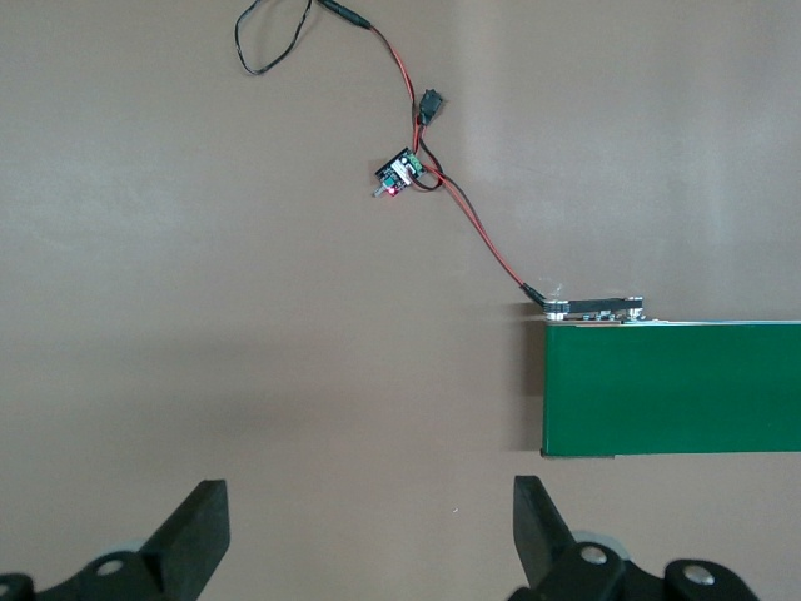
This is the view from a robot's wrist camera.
<question>0.78 inches wide hole, the small circuit board pass or not
Answer yes or no.</question>
<answer>no</answer>
